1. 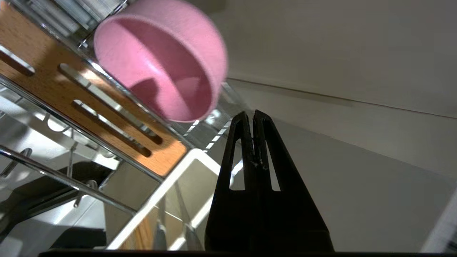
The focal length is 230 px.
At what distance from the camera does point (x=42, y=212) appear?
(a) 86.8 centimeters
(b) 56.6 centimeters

b

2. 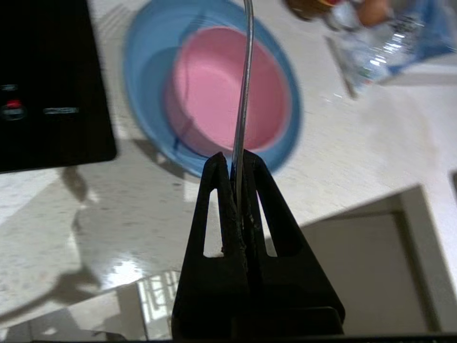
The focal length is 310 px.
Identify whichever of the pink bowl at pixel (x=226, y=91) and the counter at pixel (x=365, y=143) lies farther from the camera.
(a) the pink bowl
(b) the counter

b

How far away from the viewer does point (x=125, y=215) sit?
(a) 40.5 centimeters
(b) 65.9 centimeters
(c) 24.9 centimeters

c

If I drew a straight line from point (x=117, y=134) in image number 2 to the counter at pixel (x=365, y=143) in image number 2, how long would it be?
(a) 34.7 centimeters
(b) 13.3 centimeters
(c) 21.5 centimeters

a

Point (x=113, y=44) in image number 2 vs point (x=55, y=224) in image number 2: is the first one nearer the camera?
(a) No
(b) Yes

a

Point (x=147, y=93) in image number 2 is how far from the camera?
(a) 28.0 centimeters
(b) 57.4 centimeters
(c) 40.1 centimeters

a

